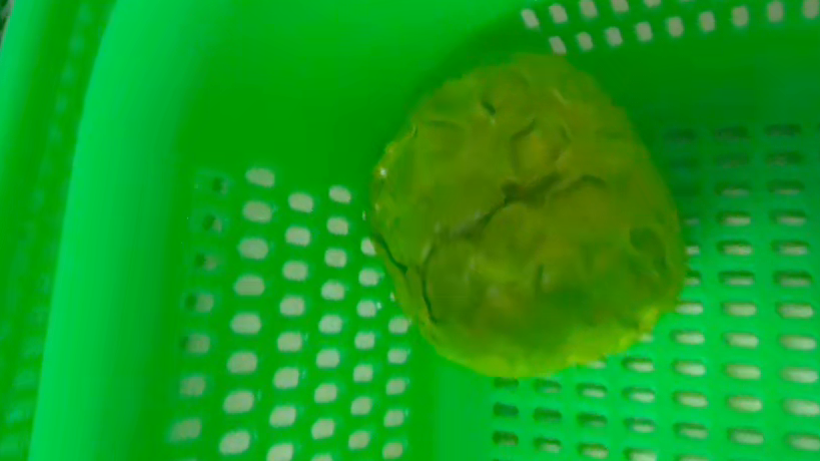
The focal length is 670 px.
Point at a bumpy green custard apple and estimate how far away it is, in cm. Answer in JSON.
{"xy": [525, 219], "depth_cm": 12.2}
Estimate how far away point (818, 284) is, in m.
0.151
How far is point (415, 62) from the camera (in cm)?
16.0
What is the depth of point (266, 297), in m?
0.143
